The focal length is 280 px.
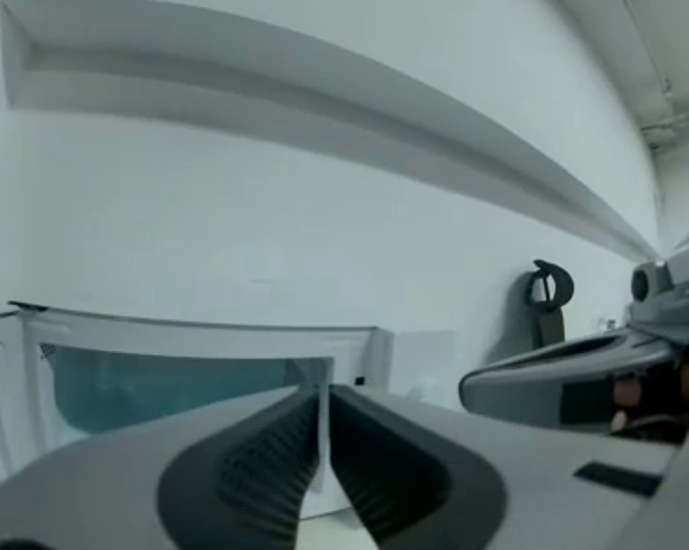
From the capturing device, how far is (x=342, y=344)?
0.916 feet

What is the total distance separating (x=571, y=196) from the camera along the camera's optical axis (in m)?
1.033

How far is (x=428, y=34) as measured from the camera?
494 millimetres

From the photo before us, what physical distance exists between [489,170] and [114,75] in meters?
1.014

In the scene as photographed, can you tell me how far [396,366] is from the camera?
0.276m

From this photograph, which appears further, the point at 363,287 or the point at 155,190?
the point at 363,287

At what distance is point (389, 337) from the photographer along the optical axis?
0.916 feet

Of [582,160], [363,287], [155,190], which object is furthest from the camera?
[582,160]

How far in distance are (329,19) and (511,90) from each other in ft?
1.866

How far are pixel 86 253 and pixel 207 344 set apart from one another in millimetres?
365

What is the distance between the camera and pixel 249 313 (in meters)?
0.502

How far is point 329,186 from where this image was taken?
56.7 cm

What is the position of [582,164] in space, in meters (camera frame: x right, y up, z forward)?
(0.940, 0.411, 0.867)

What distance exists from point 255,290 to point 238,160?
251 millimetres

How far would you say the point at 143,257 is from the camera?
1.364 feet

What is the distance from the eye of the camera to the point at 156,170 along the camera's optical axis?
0.416m

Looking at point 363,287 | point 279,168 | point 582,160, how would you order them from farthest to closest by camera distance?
point 582,160 → point 363,287 → point 279,168

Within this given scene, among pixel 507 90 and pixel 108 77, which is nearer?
pixel 108 77

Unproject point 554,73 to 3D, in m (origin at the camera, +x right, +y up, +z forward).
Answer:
(0.862, 0.787, 0.816)

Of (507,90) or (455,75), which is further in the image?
(507,90)

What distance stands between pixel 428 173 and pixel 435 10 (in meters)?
0.429

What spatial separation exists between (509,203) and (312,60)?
0.765 meters

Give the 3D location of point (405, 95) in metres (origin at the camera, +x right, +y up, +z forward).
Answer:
(0.139, 0.391, 0.538)
